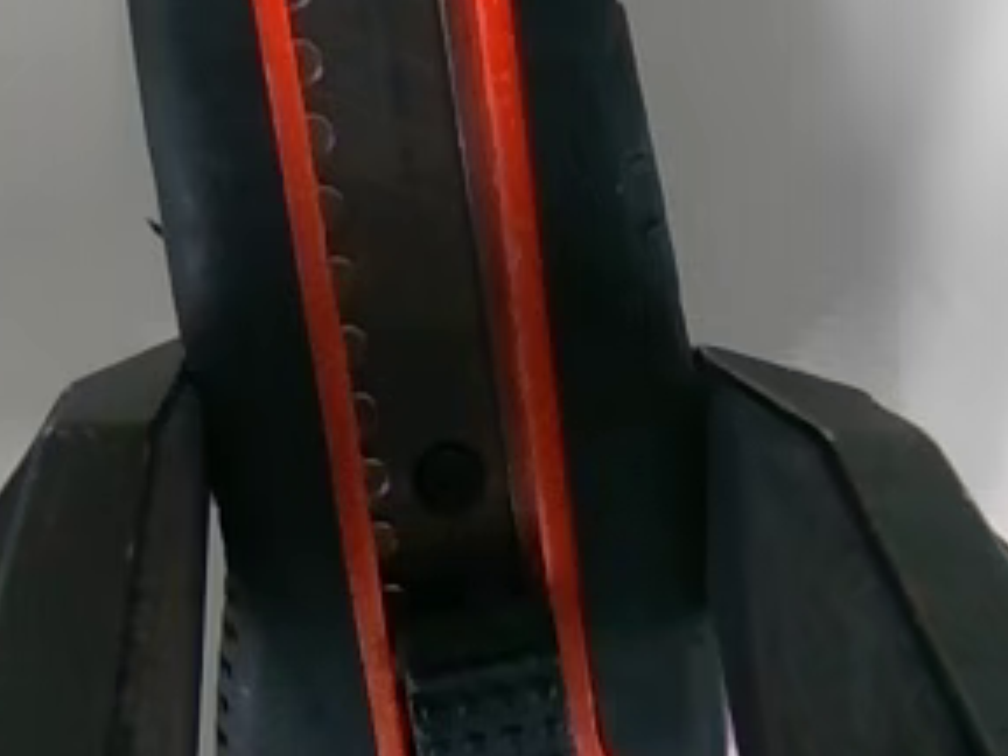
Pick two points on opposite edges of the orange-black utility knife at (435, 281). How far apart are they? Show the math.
Physical size ≈ 3.2 cm
Opposite edges: (179, 311), (670, 255)
Size in the image = sqrt((670 - 179)^2 + (311 - 255)^2) = 494 px
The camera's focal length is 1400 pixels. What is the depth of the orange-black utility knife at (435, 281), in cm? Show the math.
Distance from the camera = focal length * physical size / size in the image = 1400 * 3.2 / 494 = 9.1 cm
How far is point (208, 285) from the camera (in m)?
0.089
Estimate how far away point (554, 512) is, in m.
0.092
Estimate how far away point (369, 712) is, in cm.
9.3
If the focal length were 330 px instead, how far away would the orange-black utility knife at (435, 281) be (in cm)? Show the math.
Distance from the camera = focal length * physical size / size in the image = 330 * 3.2 / 494 = 2.1 cm
